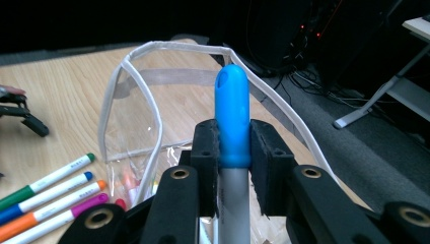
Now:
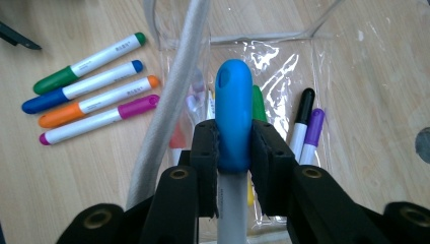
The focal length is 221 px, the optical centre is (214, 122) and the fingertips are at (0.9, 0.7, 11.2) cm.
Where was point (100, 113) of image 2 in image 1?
[54, 217]
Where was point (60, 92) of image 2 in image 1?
[16, 206]
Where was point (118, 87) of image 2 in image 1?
[70, 194]
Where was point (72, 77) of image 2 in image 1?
[29, 193]
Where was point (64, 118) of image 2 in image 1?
[17, 229]
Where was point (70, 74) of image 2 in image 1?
[28, 191]
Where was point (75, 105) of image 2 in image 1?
[30, 215]
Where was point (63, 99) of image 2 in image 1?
[18, 212]
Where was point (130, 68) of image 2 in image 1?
[82, 177]
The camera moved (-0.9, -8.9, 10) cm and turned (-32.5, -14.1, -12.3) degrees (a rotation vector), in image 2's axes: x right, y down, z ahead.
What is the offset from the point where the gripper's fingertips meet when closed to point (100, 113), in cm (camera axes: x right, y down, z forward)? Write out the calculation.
In image 1: (54, 217)
Lens distortion: small
Without the rotation = (54, 217) rotated by (32.5, 14.1, 12.3) degrees = (128, 58)
Shift in y = 58 − 113 = -55 px
Pixels from centre = 58 − 122 = -64 px
Depth = (focal length × move down − pixels from centre × move ahead) ÷ shift = (221 × (-8.9) − (-64) × 10) ÷ (-55) = (-1966.9 − (-640)) ÷ (-55) = -1326.9 ÷ (-55) = 24.1 cm
Right of the camera = (x − centre x) × depth ÷ focal length = (100 − 214) × 24.1 ÷ 221 = -12.4 cm
Down from the camera = (y − centre y) × depth ÷ focal length = (113 − 122) × 24.1 ÷ 221 = -1.0 cm
From the fingertips = (right, down, depth) − fingertips = (-12.4, -1.0, 24.1) − (0.9, 0.7, 11.2) = (-13.3, -1.7, 12.9) cm
Between the fingers? no
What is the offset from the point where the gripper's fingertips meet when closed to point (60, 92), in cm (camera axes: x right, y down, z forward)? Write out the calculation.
In image 1: (16, 206)
Lens distortion: small
Without the rotation = (16, 206) rotated by (32.5, 14.1, 12.3) degrees = (99, 42)
Shift in y = 42 − 92 = -50 px
Pixels from centre = 42 − 122 = -80 px
Depth = (focal length × move down − pixels from centre × move ahead) ÷ shift = (221 × (-8.9) − (-80) × 10) ÷ (-50) = (-1966.9 − (-800)) ÷ (-50) = -1166.9 ÷ (-50) = 23.3 cm
Right of the camera ≈ -16.4 cm
Down from the camera ≈ -3.2 cm
From the fingertips = (right, down, depth) − fingertips = (-16.4, -3.2, 23.3) − (0.9, 0.7, 11.2) = (-17.3, -3.9, 12.1) cm
Between the fingers? no
